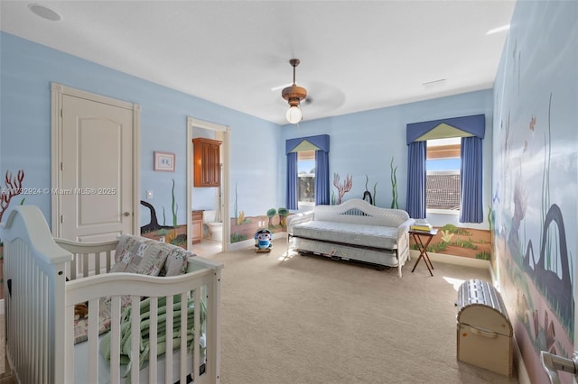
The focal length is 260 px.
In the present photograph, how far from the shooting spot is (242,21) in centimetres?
224

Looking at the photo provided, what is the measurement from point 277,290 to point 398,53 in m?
2.89

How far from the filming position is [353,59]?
2.88m

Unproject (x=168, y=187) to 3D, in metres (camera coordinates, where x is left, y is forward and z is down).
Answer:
(1.75, 3.79, -0.07)

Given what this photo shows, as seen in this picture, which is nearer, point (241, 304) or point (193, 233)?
point (241, 304)

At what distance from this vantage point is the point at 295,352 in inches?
74.6

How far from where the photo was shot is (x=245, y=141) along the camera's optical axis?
5031 millimetres

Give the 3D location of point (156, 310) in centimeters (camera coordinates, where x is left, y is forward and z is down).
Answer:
(57, 113, 51)

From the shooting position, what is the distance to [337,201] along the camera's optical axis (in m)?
5.13

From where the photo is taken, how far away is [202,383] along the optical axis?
1.35 metres

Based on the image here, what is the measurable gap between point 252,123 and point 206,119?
1085mm

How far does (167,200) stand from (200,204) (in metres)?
2.02

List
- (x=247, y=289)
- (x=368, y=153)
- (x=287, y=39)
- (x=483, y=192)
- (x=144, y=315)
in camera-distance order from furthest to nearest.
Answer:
(x=368, y=153), (x=483, y=192), (x=247, y=289), (x=287, y=39), (x=144, y=315)

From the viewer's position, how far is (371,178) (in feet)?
15.5

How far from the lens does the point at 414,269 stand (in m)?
3.69

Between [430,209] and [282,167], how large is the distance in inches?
121

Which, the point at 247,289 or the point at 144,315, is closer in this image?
the point at 144,315

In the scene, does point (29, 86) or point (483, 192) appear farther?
point (483, 192)

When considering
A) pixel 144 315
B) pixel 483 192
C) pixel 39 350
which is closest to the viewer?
pixel 39 350

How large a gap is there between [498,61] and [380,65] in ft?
4.15

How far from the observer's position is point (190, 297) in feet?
5.15

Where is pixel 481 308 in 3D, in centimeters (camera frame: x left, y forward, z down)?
(-130, 176, 79)

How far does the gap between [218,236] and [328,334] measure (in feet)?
13.1
